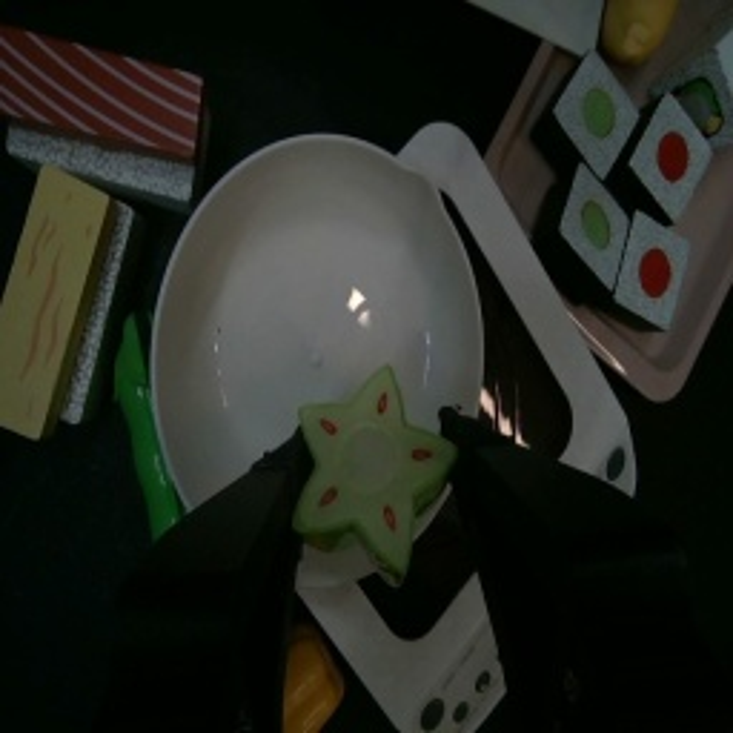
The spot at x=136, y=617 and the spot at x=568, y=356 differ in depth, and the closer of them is the spot at x=136, y=617.
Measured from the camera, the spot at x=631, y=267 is 23.6 centimeters away.
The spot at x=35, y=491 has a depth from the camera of 19.6 centimeters.
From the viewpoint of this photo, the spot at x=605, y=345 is 24.8 centimeters away.
